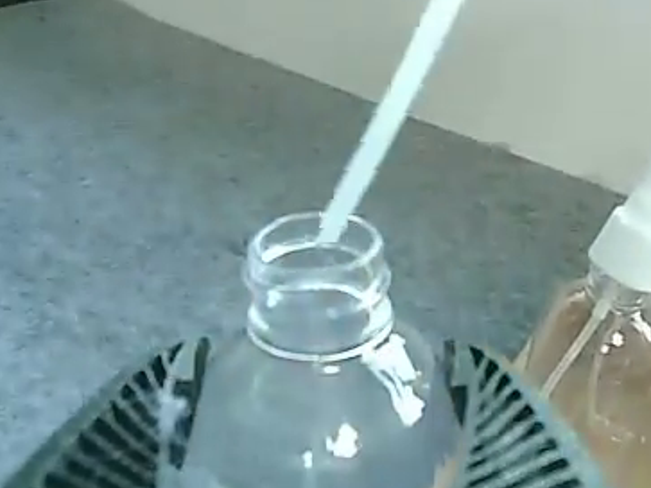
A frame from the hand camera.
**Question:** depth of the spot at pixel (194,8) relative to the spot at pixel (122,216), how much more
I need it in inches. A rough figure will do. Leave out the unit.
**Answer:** 9

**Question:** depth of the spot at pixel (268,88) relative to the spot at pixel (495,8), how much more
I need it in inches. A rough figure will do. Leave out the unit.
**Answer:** 4

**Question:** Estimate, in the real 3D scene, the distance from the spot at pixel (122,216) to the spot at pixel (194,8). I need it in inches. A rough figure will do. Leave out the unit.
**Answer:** 11

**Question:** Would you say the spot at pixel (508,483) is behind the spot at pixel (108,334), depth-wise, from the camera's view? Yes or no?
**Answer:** no

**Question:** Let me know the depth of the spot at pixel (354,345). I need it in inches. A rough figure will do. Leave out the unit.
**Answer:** 4

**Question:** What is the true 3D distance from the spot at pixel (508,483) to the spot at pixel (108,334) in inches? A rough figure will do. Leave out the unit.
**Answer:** 12

